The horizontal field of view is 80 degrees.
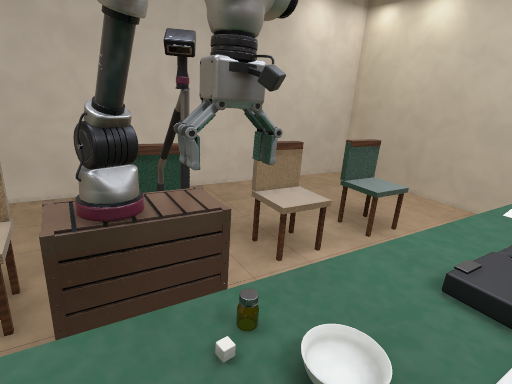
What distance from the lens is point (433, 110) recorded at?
13.345ft

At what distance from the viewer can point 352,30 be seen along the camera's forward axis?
4.713 m

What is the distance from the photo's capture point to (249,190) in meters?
4.038

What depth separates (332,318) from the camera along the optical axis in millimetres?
684

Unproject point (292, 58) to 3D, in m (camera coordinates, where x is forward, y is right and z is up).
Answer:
(4.294, 0.513, 1.875)

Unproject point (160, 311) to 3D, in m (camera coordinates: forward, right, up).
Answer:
(0.667, -0.208, -0.261)

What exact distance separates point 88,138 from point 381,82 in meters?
4.812

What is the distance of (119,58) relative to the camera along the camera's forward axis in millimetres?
698

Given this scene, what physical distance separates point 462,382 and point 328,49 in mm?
4783

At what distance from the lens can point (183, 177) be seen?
3.991 feet

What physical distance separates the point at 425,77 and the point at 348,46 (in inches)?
50.67

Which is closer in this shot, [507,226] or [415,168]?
[507,226]

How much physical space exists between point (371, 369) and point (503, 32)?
4303mm

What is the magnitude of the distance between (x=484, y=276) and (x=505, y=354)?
220 millimetres

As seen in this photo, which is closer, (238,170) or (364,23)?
(238,170)

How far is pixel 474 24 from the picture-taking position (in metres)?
3.577

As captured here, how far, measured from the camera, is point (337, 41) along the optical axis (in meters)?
4.622

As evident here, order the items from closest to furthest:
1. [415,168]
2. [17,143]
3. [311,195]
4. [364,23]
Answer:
[311,195] → [17,143] → [415,168] → [364,23]

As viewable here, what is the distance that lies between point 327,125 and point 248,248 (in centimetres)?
319.4

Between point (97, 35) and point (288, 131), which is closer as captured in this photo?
point (97, 35)

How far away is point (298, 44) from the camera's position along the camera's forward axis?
14.039 feet

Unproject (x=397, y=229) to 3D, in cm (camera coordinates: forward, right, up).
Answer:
(312.2, 144.5, -38.3)

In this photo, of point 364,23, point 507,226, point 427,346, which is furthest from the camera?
point 364,23
